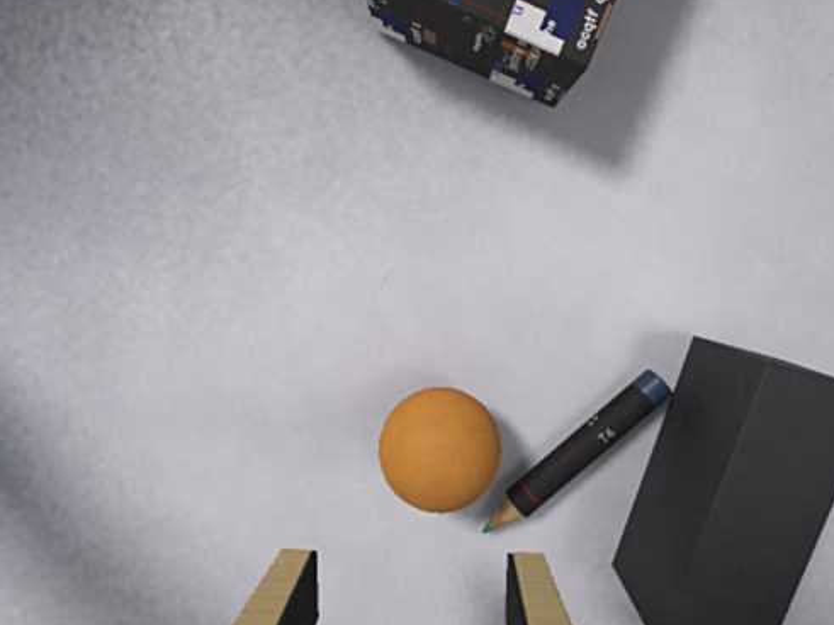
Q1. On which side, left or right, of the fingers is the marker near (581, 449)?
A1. It's right for the marker near (581, 449).

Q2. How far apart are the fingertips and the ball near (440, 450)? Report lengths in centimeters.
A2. About 6.2 centimeters.

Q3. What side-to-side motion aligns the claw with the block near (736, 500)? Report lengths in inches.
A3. For the block near (736, 500): 5.1 inches right.

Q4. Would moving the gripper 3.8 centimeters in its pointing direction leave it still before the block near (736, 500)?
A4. Yes.

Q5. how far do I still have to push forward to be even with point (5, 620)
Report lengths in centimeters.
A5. Around 11.0 centimeters forward.

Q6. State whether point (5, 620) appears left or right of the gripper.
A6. I'd say left.

